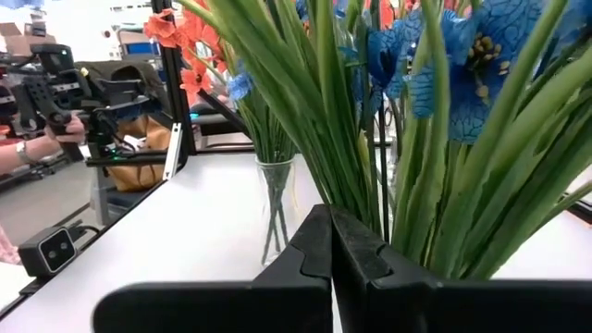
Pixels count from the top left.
Query: Estimate the distance that separates point (418, 71) and point (264, 148). Give it in centimetres. Digits only.
Result: 20.6
Query: Estimate how far from the lens point (541, 139) is. Give it in centimetres. Digits only.
Result: 9.9
Query: 20 cm — is point (18, 313) closer than that to the camera? (yes/no)
Result: no
Query: What's the distance between point (494, 184) and point (19, 277)? Give it in centimetres. Digits only.
Result: 51.5
